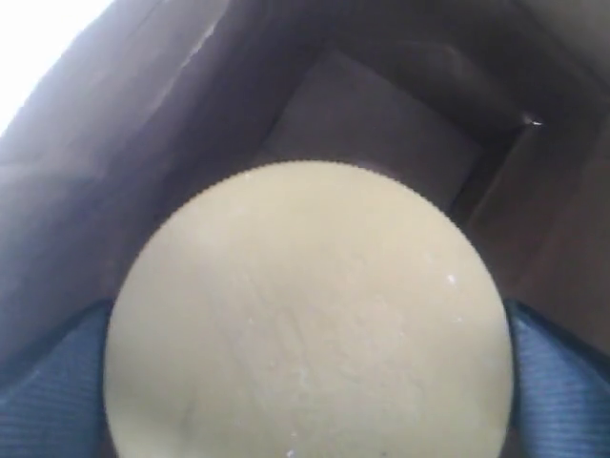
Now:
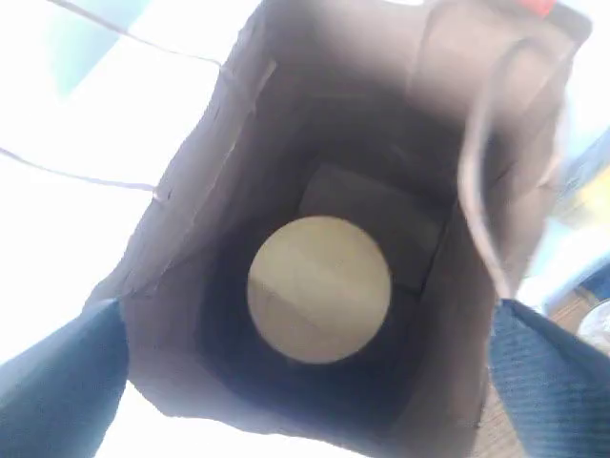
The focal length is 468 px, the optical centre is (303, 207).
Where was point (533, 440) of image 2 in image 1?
on the gripper
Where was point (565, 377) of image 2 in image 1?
on the gripper
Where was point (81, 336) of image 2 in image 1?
on the gripper
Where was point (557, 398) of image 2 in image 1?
on the gripper
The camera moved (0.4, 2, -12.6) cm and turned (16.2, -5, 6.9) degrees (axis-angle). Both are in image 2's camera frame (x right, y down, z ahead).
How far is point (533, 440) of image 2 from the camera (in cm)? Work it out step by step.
Match in image 1: it moves with the camera, so can't triangulate
Depth by eye ≈ 10.1 cm
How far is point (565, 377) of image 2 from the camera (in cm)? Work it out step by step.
Match in image 1: it moves with the camera, so can't triangulate
Depth by eye ≈ 8.9 cm
